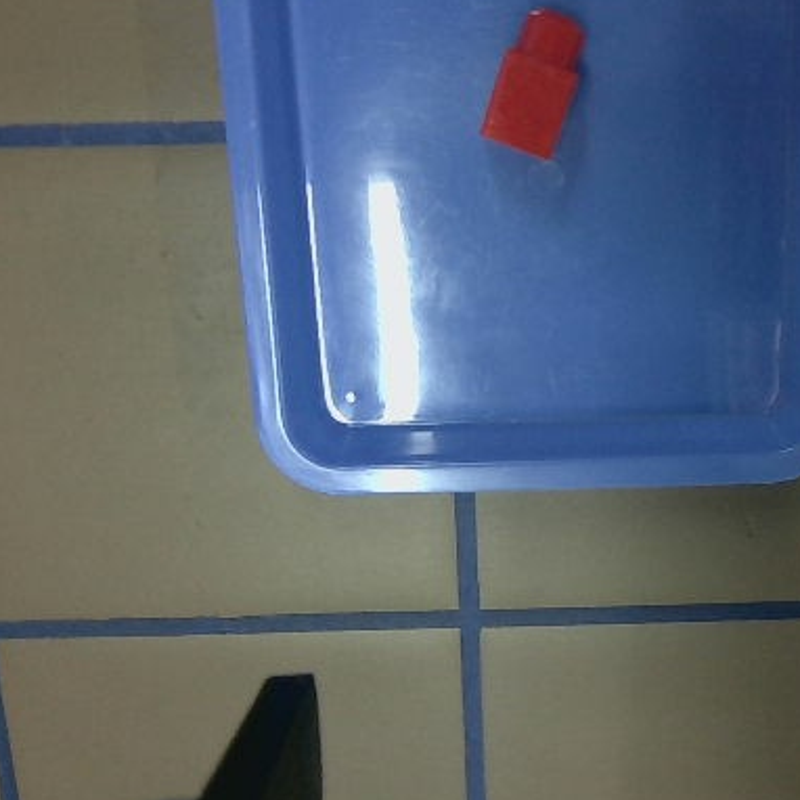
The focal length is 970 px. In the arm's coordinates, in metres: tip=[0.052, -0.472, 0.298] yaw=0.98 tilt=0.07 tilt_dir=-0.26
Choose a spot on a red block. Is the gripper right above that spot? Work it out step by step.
Red block: at (539, 80)
Where the gripper would land: (549, 356)
Error right in the picture ≈ -0.003 m
Error up in the picture ≈ 0.122 m
Picture right, in the arm's axes = (cos(yaw), sin(yaw)) = (cos(0.98), sin(0.98)) = (0.557, 0.830)
Picture up, in the arm's axes = (-sin(yaw), cos(yaw)) = (-0.830, 0.557)
Move = error right × picture right + error up × picture up = -0.003 × (0.557, 0.830) + 0.122 × (-0.830, 0.557) = (-0.103, 0.065) m
Target = tip + move = (0.052, -0.472) + (-0.103, 0.065) = (-0.051, -0.407) m
Distance to move = √((-0.103)² + 0.065²) = 0.122 m
Lined up (within 0.02 m)? 0.122 ≥ 0.02, so no
